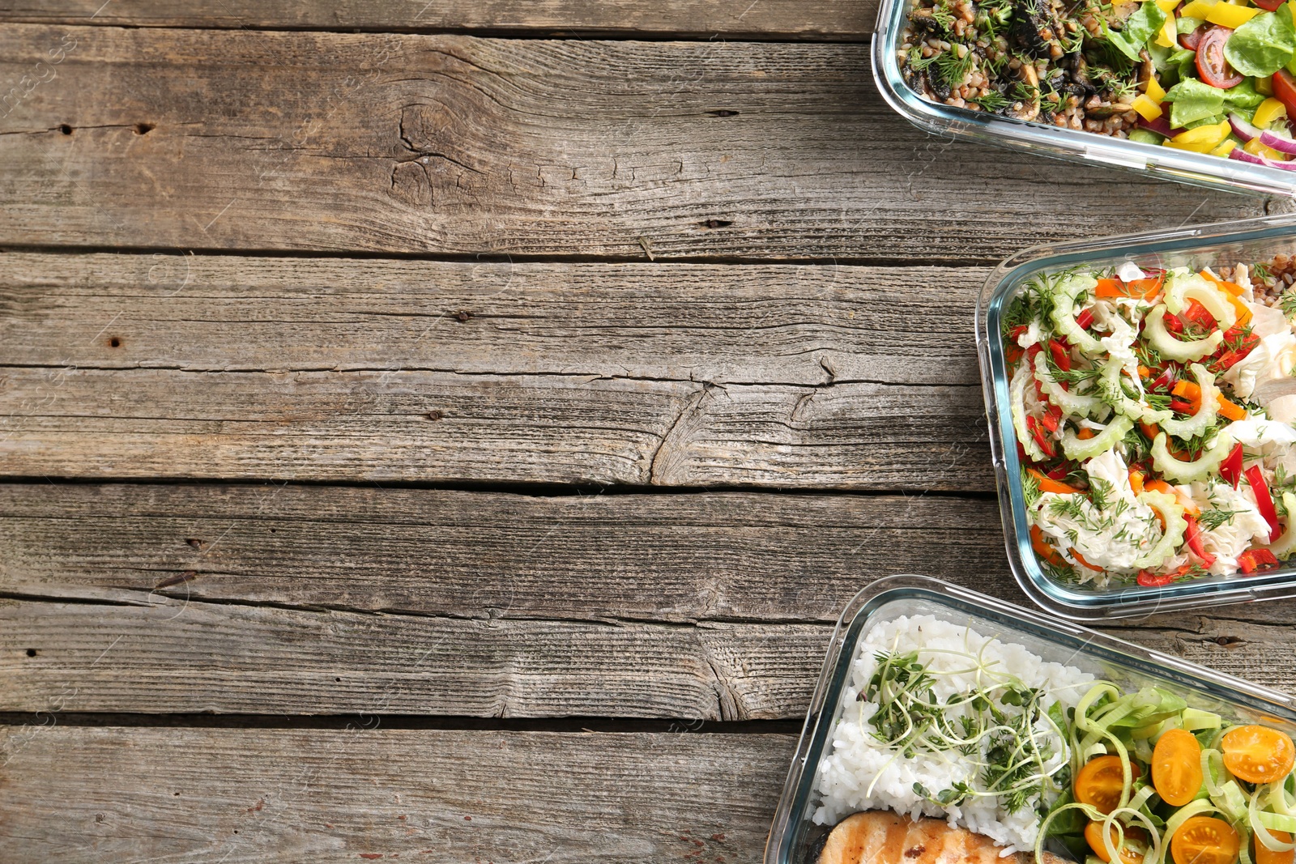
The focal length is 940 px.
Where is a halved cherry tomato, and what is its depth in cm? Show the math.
Pixel: (1177, 767)
Edge pixels: (1176, 806), (1177, 729)
Size in the image = √((1177 − 1176)² + (806 − 729)²) = 77 px
True size ≈ 3.1 cm
Depth = focal length × true size ÷ size in the image = 940 × 3.1 ÷ 77 = 37.8 cm
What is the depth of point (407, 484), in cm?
47.4
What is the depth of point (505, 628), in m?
0.469
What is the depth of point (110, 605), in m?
0.473
